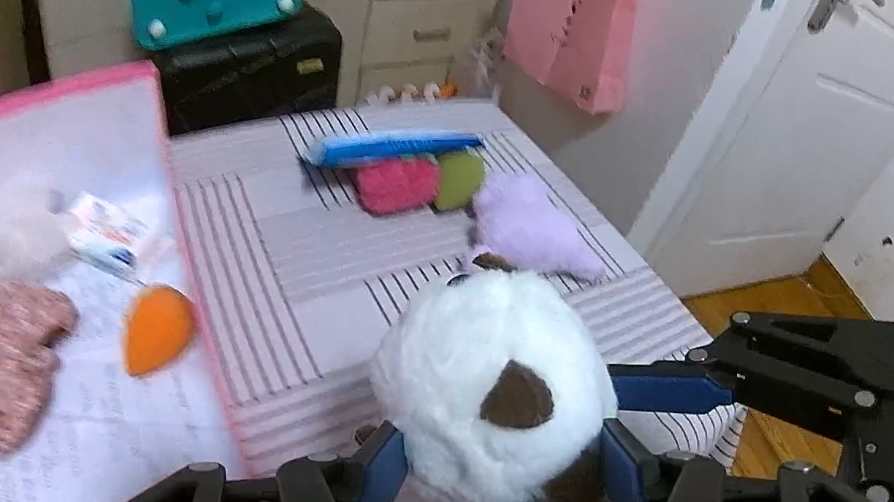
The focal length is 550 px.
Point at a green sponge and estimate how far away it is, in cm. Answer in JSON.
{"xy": [459, 180], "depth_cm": 40.9}
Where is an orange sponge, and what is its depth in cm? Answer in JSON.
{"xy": [155, 330], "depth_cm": 25.3}
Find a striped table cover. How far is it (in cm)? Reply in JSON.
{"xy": [316, 264], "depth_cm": 35.3}
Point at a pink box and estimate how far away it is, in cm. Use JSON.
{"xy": [39, 322], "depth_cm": 22.4}
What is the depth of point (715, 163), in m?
1.004
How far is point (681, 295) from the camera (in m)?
1.434
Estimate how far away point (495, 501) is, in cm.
14.4
